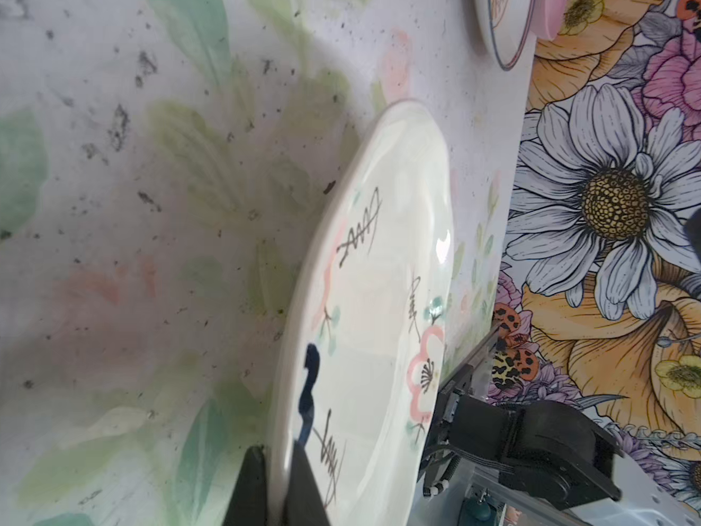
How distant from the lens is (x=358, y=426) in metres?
0.157

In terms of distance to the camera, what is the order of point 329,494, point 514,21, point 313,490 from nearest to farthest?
point 313,490 → point 329,494 → point 514,21

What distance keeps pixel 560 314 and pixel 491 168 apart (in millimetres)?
334

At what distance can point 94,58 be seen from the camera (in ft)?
0.291

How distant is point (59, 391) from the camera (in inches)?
3.63

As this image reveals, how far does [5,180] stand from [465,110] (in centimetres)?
37.9

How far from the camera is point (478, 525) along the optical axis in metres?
0.685

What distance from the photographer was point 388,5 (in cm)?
22.3

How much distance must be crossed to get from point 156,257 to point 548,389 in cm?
76.6

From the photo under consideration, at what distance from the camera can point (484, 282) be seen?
57.3 cm

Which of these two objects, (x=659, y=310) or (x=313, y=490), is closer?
(x=313, y=490)

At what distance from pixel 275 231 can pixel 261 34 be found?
0.077 m

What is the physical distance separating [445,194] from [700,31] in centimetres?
62.0

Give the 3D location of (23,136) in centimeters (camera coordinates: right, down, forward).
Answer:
(-8.4, -3.1, 7.7)

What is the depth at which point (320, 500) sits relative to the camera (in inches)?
2.90

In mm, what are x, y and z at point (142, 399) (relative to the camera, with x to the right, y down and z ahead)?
(-75, 46, 117)

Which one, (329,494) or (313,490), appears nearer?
(313,490)

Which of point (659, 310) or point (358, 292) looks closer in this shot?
point (358, 292)

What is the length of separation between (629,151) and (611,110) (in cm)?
6.4

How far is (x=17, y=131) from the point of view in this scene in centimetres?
7.5

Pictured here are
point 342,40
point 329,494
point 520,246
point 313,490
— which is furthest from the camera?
point 520,246

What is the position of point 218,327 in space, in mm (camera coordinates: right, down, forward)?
(-57, 26, 143)

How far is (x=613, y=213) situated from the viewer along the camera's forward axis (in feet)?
2.162
